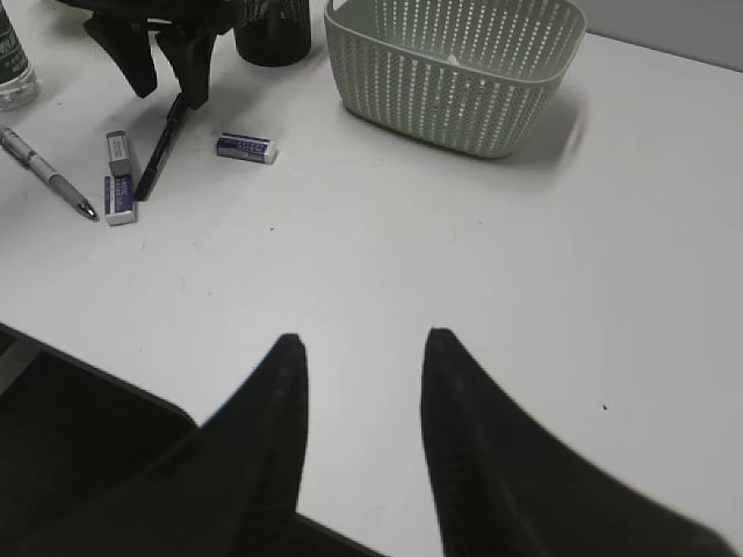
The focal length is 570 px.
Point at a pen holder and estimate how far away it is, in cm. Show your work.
Position in the image: (272, 28)
Opposite edges: (235, 33), (310, 33)
Apparent size = 310 - 235 = 75 px
True size ≈ 7.4 cm
Distance from the camera = focal length × true size / apparent size = 570 × 7.4 / 75 = 56.2 cm
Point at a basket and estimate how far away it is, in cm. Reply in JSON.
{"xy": [457, 74], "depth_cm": 43.2}
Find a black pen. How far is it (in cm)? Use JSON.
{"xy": [179, 109], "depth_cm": 50.8}
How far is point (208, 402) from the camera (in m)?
0.351
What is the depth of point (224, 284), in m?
0.404
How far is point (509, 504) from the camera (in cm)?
6.4
